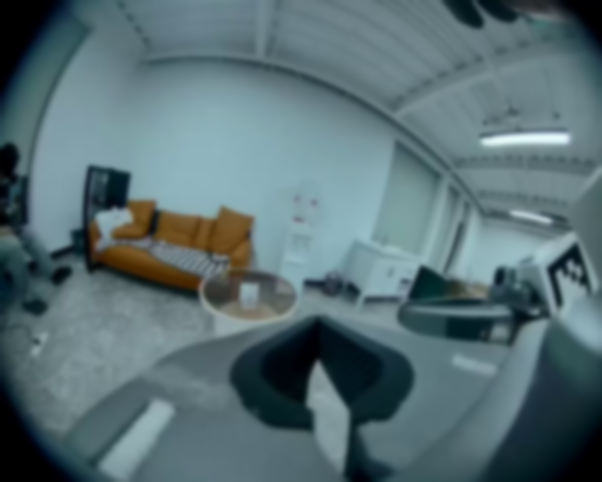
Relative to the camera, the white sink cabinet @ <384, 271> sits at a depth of 1.60 m.
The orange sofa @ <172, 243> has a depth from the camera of 1.24 m.
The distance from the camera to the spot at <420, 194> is 2.14 m.
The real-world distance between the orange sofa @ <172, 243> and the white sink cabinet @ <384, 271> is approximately 2.27 m.
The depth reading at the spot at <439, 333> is 0.08 m.
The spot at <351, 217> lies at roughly 1.83 m from the camera.
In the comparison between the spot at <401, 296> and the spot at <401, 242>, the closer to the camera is the spot at <401, 296>.
